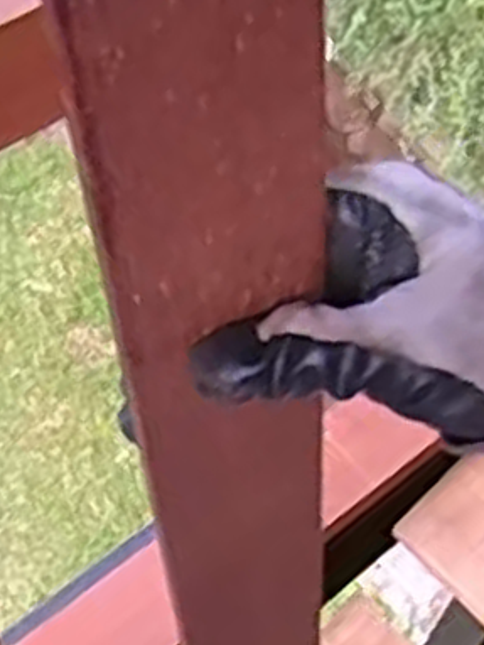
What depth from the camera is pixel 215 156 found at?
0.933ft

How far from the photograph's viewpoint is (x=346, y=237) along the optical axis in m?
0.341

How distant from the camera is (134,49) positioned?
0.808 feet

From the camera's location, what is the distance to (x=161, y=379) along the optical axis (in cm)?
33.6

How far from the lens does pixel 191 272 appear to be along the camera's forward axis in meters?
0.310

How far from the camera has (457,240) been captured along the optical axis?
1.096ft

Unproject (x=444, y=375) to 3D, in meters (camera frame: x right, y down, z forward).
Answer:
(0.056, 0.014, 0.328)

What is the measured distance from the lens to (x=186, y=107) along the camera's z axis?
0.267 metres

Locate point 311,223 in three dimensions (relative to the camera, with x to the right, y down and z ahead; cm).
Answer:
(1.9, -2.8, 32.5)

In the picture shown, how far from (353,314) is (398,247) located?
0.025 meters

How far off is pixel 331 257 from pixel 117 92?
0.111m

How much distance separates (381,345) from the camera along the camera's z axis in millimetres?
328

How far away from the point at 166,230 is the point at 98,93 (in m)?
0.053

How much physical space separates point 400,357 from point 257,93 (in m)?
0.091

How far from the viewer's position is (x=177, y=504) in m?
0.402

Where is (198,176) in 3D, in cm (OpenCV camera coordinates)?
(-1.1, -3.6, 28.7)

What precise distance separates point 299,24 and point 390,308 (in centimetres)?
9.7
